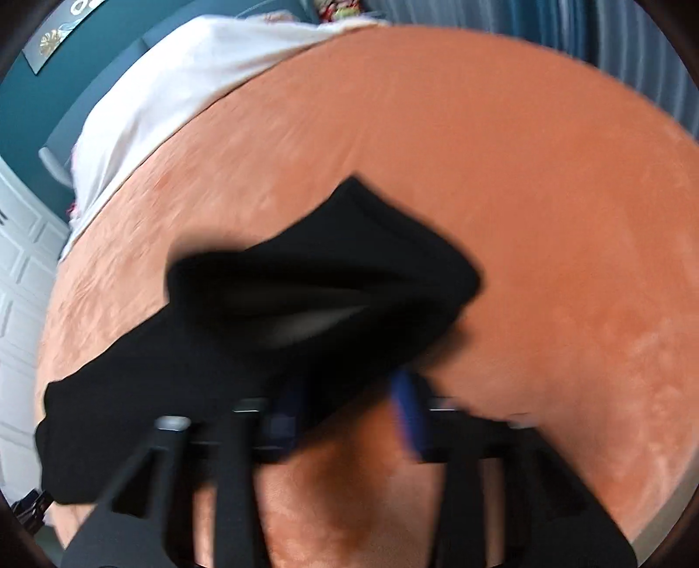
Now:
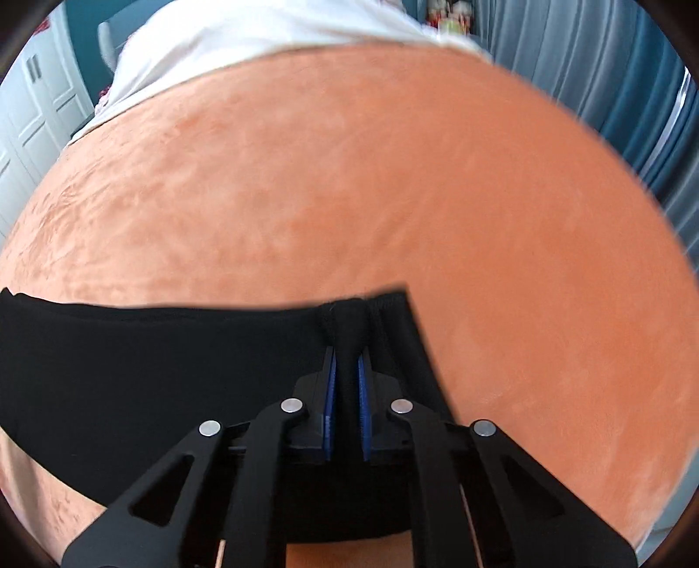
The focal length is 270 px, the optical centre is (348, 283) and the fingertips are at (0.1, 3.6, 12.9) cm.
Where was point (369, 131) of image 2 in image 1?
[306, 115]
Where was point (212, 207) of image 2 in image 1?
[209, 214]
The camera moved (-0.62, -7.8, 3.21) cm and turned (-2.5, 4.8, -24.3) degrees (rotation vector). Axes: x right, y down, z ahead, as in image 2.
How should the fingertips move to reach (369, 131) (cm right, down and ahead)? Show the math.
Same point in image 1: (306, 115)
Lens distortion: too large to triangulate
Depth ≈ 26.0 cm
Right of the camera ≈ 2.3 cm
Down from the camera ≈ -16.6 cm
Offset = (right, down, depth) − fingertips = (2.3, -16.6, 26.0) − (0.1, 3.6, 12.9) = (2.2, -20.2, 13.1) cm
Would the fingertips close on that exact spot? no
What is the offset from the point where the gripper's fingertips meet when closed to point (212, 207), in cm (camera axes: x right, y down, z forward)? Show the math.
Same point in image 1: (209, 214)
Lens distortion: too large to triangulate
Depth ≈ 20.7 cm
Right of the camera ≈ -11.9 cm
Down from the camera ≈ -6.6 cm
Offset = (right, down, depth) − fingertips = (-11.9, -6.6, 20.7) − (0.1, 3.6, 12.9) = (-12.0, -10.2, 7.8) cm
Would the fingertips close on that exact spot? no
